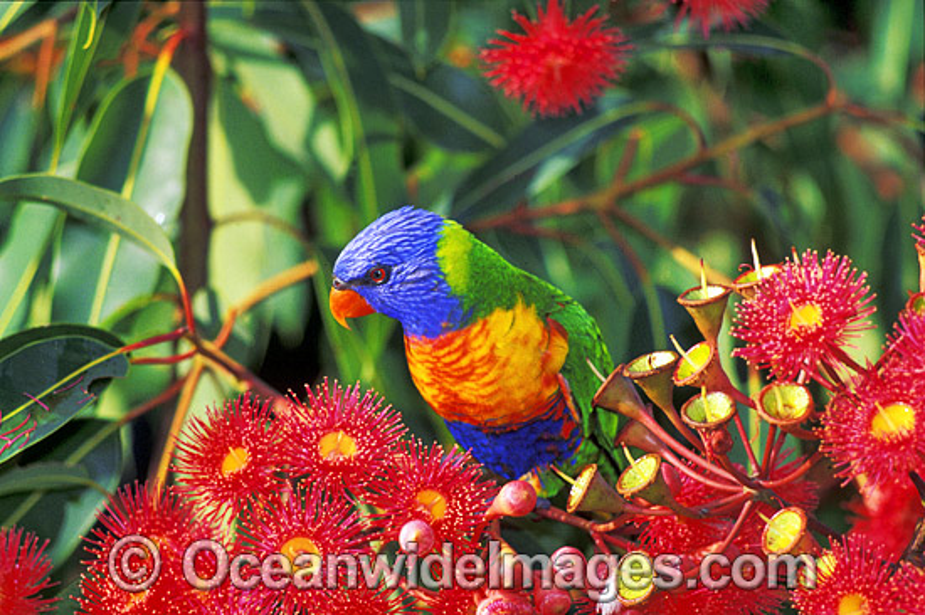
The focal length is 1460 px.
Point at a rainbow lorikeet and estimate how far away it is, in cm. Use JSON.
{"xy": [485, 341], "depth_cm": 52.7}
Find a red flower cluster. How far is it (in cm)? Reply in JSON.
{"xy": [804, 316], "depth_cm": 44.6}
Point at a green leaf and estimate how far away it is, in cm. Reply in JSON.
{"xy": [126, 168], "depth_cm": 65.1}
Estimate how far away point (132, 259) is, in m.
0.654
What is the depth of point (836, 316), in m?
0.445
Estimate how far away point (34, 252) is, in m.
0.643
